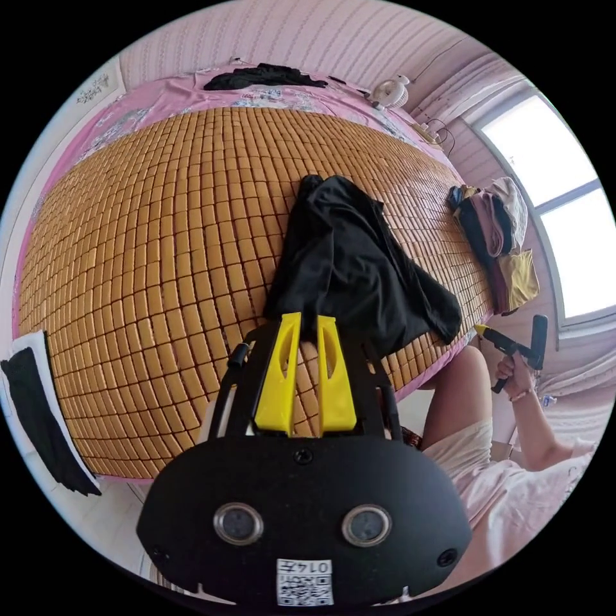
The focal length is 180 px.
Input: Let me know whether point [266, 283] is farther from the camera than 100 millimetres.
Output: yes
Input: Please tell me the depth of point [450, 376] as seen from the camera. A rough figure will do.
Output: ~446 millimetres
Input: From where the camera stands, is point [213, 273] or point [253, 197] closer?
Output: point [213, 273]
